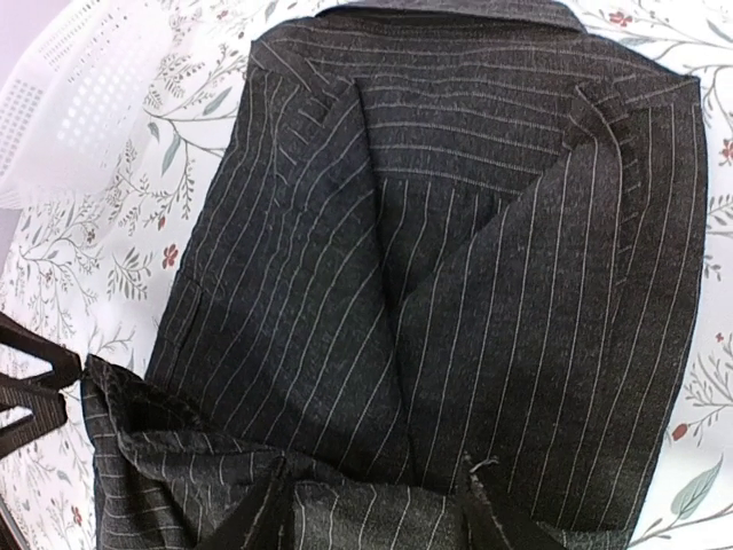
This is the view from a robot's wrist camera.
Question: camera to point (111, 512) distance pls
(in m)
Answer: 0.143 m.

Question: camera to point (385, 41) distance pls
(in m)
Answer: 0.199 m.

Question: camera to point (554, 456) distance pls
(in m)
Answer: 0.127 m.

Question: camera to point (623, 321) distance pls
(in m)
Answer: 0.128 m.

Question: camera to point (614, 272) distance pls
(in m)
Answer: 0.131 m.

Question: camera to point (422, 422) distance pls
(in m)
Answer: 0.147 m.

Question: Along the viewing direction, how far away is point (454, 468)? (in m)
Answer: 0.139 m.

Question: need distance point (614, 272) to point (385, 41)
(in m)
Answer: 0.173 m.

